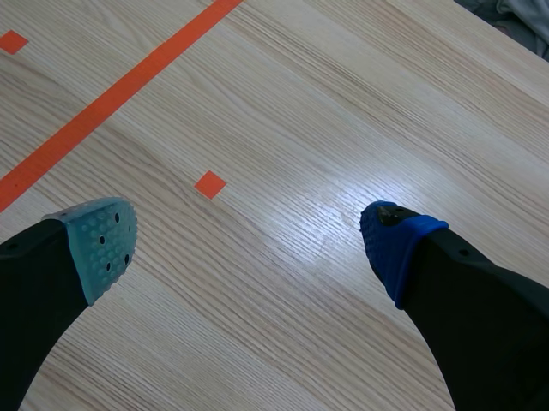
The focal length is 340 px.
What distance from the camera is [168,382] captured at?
0.762 feet

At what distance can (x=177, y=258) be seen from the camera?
10.30 inches

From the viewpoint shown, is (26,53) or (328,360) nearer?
(328,360)

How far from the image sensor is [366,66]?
366 mm

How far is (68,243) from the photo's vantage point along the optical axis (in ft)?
0.28

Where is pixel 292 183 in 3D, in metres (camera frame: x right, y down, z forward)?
(0.012, -0.018, 0.302)

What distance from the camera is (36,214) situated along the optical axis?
0.25m

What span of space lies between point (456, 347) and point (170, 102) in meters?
0.29

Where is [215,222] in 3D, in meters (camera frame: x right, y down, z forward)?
(-0.053, 0.015, 0.277)

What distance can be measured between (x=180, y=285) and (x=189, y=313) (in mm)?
22

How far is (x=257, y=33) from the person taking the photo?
352 millimetres

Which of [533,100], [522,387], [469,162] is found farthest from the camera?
[533,100]

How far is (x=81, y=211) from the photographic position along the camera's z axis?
93 mm

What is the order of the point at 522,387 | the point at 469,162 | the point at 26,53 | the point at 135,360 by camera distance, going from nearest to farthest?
the point at 522,387 < the point at 135,360 < the point at 26,53 < the point at 469,162

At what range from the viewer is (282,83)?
0.34 m

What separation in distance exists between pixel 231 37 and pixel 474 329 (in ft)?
1.14

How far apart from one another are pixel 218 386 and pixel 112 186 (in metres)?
0.17

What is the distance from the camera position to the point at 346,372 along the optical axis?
0.26 metres

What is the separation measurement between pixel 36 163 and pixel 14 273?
0.24 meters

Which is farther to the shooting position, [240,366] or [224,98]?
[224,98]

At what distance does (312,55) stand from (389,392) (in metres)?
0.33

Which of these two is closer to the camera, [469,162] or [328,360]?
[328,360]

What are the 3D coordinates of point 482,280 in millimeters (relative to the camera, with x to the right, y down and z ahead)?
(44, 17, 72)
